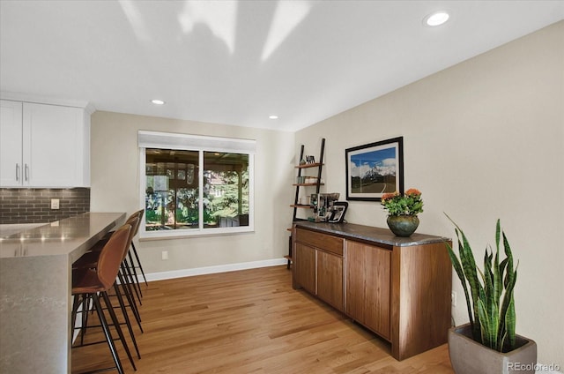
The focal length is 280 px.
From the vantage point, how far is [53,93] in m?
3.11

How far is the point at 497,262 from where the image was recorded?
170 cm

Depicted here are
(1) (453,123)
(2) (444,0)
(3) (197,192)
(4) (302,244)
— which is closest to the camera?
(2) (444,0)

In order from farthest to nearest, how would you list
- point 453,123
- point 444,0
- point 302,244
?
point 302,244 → point 453,123 → point 444,0

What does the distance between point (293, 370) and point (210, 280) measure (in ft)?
7.30

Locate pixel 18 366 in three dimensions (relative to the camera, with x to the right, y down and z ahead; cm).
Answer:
(-115, 78, 123)

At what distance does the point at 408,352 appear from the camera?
2160mm

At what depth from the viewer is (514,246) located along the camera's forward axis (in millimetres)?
2041

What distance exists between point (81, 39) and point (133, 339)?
2200 mm

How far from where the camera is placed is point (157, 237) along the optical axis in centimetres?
399

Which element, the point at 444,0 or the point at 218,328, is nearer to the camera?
the point at 444,0

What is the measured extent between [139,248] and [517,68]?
4483 millimetres

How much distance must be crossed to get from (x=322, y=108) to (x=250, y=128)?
1.44 m

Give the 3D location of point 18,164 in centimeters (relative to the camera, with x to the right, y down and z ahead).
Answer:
(-299, -26, 320)

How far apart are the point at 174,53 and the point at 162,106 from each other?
1500 mm

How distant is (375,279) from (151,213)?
3.18m

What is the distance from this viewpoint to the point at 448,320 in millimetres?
2361

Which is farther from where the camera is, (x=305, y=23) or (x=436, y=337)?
(x=436, y=337)

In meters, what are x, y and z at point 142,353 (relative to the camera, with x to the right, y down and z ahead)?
(-1.09, 1.29, 2.19)

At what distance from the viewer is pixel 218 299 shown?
3277 millimetres

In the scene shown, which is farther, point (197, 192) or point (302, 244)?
point (197, 192)

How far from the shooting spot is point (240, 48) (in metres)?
2.14

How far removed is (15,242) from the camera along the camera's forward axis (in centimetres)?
157
